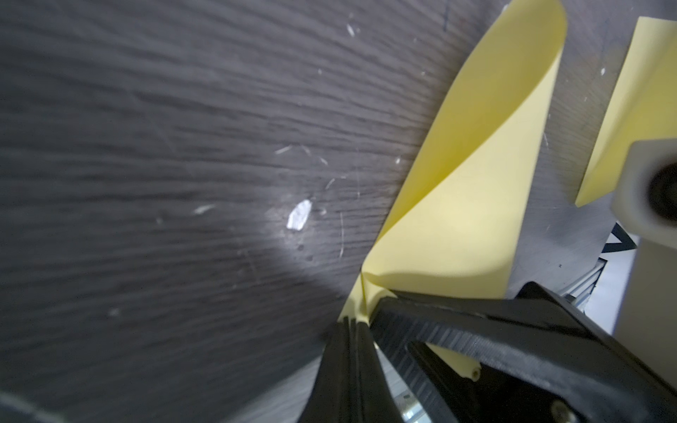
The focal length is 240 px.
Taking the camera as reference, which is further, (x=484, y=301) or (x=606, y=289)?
(x=606, y=289)

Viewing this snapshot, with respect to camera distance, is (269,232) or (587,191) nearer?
(269,232)

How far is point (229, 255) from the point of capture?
6.1 centimetres

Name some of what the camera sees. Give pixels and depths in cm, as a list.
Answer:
- paper (458, 220): 8.9 cm

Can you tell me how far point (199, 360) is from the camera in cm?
6.6

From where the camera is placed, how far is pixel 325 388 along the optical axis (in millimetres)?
63

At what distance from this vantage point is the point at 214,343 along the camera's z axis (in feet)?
0.218

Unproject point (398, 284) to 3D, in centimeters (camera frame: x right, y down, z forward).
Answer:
(2.2, 2.9, 9.3)

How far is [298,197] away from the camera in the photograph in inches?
2.62

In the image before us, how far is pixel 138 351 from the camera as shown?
56 millimetres

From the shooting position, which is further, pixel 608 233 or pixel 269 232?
pixel 608 233

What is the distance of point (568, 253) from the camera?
27.3 centimetres

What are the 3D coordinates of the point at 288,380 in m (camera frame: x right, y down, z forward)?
(-0.020, 0.061, 0.088)

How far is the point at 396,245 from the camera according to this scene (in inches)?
3.50

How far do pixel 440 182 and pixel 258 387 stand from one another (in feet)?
0.299

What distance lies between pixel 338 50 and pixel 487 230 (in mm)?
82

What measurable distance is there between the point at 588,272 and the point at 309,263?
54.0cm

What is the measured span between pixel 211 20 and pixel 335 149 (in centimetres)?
3.7
